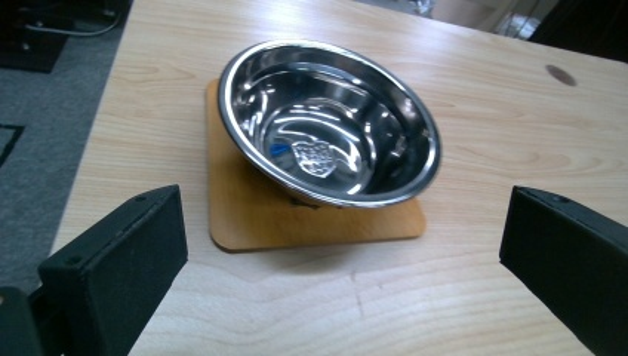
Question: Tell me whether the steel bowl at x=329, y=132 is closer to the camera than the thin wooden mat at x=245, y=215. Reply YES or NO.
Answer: NO

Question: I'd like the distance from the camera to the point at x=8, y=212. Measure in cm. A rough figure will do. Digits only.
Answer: 77

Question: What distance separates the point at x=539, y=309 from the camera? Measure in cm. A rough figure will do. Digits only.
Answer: 21

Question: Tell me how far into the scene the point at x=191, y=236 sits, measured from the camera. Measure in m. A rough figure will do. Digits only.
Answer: 0.17

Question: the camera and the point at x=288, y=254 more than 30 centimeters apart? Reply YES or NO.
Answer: NO

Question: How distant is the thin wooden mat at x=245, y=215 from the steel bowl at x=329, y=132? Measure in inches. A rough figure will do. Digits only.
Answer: 4

